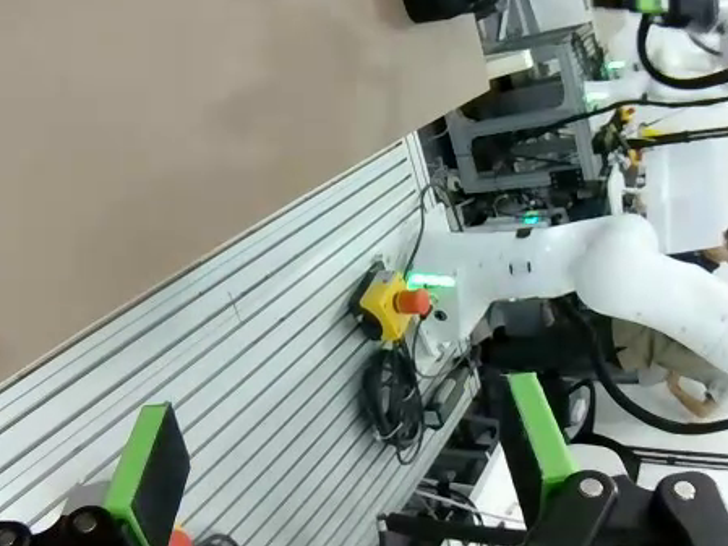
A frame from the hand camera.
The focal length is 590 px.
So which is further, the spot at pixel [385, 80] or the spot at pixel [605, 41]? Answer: the spot at pixel [605, 41]
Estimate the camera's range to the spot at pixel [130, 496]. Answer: 11.1 centimeters
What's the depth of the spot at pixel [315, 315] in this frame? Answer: 80.0 centimeters
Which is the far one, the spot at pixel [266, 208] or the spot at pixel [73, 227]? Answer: the spot at pixel [266, 208]
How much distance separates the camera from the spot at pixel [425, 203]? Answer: 105.9 centimeters
